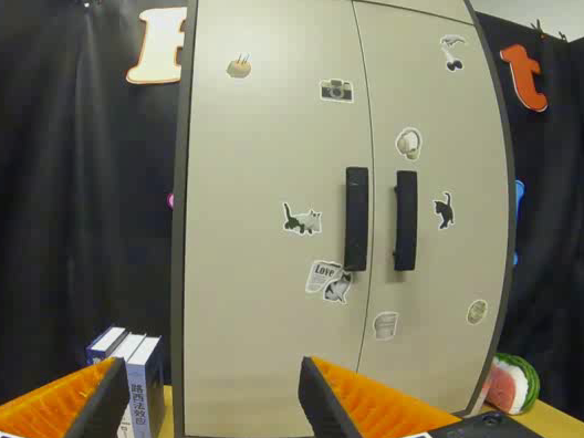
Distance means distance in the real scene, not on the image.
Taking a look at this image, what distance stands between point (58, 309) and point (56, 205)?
305mm

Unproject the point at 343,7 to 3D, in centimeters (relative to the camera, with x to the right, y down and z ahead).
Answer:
(10.2, -37.6, 46.8)

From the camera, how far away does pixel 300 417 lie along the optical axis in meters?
0.468

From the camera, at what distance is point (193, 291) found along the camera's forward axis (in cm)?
43.1

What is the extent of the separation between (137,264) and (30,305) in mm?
311

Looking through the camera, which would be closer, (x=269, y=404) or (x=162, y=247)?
(x=269, y=404)

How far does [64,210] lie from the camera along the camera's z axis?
75.7 cm

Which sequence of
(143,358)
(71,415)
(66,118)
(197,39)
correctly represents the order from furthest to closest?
(66,118)
(143,358)
(197,39)
(71,415)

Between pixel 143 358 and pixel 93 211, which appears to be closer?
pixel 143 358

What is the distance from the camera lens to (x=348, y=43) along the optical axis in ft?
1.529

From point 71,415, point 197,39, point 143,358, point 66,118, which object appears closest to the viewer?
point 71,415

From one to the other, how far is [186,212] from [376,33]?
422 mm

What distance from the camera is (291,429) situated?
466 millimetres

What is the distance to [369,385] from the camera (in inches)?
4.89

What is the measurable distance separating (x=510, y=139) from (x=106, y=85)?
3.192 ft

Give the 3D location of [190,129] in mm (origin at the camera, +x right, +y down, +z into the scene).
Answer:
(-126, -130, 425)

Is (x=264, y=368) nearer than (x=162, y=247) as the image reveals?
Yes

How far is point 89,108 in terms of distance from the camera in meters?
0.804

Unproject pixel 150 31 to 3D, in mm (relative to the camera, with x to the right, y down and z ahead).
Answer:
(-379, -621, 829)

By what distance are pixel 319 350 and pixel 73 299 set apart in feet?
2.265

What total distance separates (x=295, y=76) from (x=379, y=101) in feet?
0.412

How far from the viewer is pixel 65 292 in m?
0.758

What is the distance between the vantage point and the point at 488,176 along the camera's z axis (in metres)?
0.500
